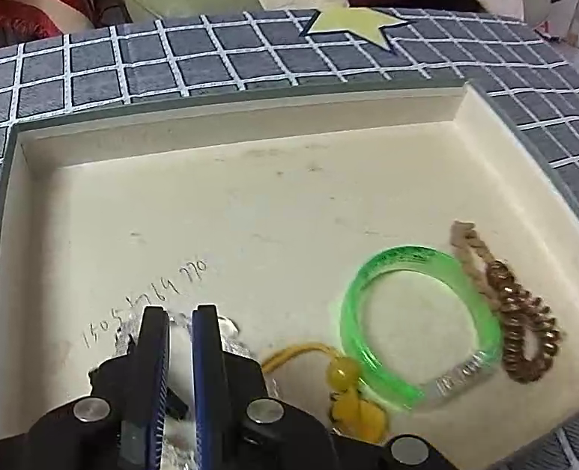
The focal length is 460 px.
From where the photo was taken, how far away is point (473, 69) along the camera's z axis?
0.376 metres

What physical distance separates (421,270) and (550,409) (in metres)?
0.098

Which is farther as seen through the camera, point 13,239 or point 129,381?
point 13,239

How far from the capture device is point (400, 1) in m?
0.638

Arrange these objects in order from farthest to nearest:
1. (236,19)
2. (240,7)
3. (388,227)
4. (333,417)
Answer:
(240,7) > (236,19) > (388,227) > (333,417)

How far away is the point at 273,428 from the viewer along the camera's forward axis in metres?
0.078

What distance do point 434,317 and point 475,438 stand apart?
60mm

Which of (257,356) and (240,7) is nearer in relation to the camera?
(257,356)

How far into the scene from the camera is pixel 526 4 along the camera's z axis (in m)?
0.818

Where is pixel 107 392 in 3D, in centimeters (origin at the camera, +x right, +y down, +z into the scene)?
(-3.5, 3.2, 8.4)

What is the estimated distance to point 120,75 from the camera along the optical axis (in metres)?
0.297

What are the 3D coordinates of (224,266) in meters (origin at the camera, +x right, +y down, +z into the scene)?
(-0.029, 0.014, 0.209)

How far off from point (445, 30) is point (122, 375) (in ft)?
1.480

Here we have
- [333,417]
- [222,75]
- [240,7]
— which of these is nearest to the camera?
[333,417]

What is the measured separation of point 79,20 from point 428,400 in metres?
0.807

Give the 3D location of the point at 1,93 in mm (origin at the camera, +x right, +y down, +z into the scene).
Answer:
(-202, -102, 272)

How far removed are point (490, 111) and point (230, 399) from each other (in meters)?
0.266

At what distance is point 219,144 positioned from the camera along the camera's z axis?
0.258m

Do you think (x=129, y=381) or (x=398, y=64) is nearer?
(x=129, y=381)

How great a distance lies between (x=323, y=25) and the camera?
0.383m

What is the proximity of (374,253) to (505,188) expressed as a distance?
0.382 ft

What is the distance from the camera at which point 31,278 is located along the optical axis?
18.3 cm

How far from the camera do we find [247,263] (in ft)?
0.694
